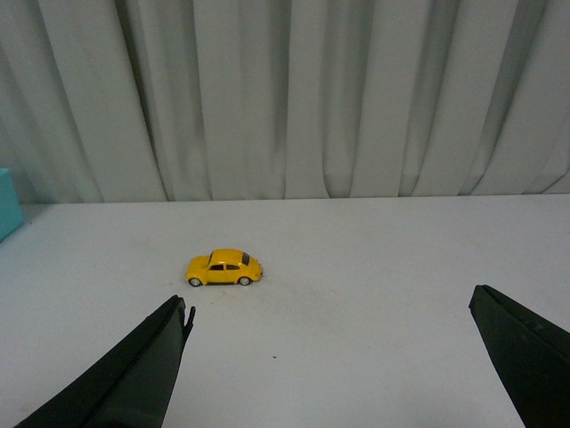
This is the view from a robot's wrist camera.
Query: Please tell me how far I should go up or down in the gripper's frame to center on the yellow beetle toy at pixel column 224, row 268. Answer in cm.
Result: down: 21.9 centimeters
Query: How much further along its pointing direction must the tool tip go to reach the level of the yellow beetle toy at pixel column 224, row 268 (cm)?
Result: 29.1 centimeters
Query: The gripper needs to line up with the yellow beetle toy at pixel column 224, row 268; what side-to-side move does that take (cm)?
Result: left: 8.8 centimeters
